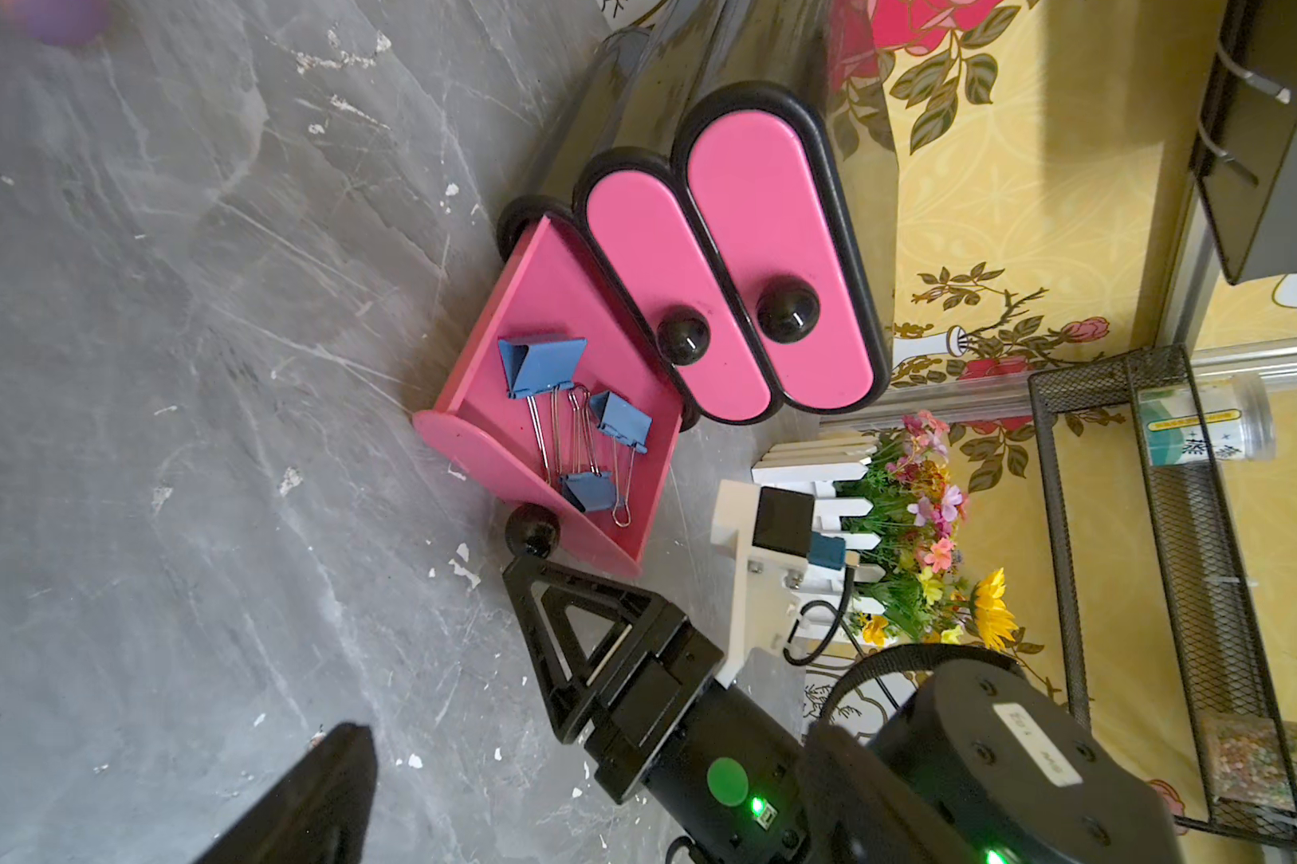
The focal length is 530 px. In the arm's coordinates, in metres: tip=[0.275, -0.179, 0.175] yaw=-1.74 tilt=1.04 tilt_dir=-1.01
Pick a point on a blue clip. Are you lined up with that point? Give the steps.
Blue clip: pixel (541, 361)
Going straight down, the gripper lands at: (225, 640)
Offset right in the image ≈ 0.140 m
Offset up in the image ≈ 0.127 m
Image right, in the arm's axes = (cos(yaw), sin(yaw)) = (cos(-1.74), sin(-1.74)) = (-0.168, -0.986)
Image up, in the arm's axes = (-sin(yaw), cos(yaw)) = (0.986, -0.168)
Move = offset right × image right + offset up × image up = 0.140 × (-0.168, -0.986) + 0.127 × (0.986, -0.168) = (0.102, -0.159) m
New position = tip + move = (0.275, -0.179) + (0.102, -0.159) = (0.377, -0.338) m
Length of the move = √(0.102² + (-0.159)²) = 0.189 m
Lined up (within 0.02 m)? 0.189 ≥ 0.02, so no
